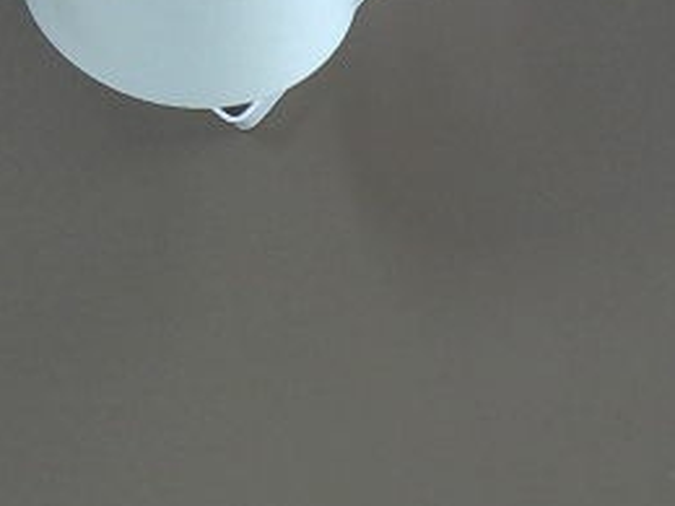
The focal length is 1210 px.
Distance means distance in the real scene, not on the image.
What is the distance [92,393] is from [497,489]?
0.13m

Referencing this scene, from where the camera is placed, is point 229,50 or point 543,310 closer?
point 229,50

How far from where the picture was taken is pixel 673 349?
0.36 m

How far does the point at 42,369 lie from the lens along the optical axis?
0.38 metres

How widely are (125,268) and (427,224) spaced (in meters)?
0.09

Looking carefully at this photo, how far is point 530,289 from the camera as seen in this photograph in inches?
14.38

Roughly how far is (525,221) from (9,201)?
157 millimetres

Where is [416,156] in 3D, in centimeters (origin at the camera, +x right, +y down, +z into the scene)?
(2.4, -2.9, 37.2)

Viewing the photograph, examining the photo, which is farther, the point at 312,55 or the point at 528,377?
the point at 528,377

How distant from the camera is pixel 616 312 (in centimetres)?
36.1

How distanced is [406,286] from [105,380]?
9.6 centimetres

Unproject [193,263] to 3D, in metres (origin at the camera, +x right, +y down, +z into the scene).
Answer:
(-0.043, 0.004, 0.380)

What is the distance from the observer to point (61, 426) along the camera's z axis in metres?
0.38

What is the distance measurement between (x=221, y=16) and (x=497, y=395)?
15.5 centimetres

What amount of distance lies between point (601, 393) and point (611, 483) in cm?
2.8

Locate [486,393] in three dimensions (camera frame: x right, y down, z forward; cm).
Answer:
(4.5, 4.3, 36.5)

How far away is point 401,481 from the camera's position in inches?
14.46

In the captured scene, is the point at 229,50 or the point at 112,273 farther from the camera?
the point at 112,273

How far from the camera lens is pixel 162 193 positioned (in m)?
0.38

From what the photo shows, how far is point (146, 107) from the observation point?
38.4 cm

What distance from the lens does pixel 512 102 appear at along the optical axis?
0.37 metres
